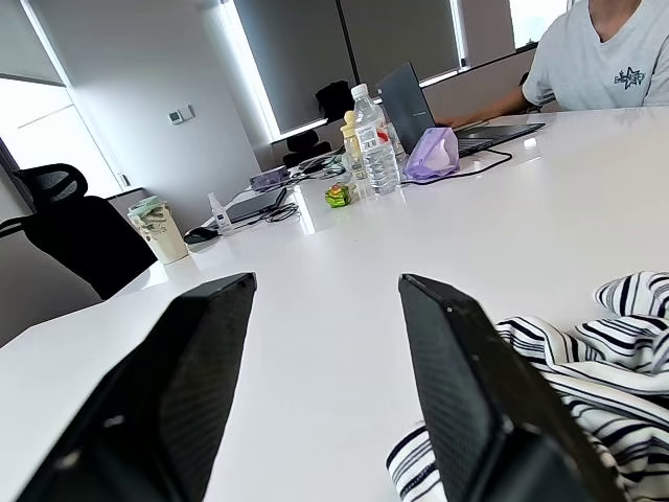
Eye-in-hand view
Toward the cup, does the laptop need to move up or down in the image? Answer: down
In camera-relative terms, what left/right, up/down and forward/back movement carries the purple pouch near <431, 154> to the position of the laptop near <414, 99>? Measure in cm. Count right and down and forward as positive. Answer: [-0.6, -18.1, 12.3]
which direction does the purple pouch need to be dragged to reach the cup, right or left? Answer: left
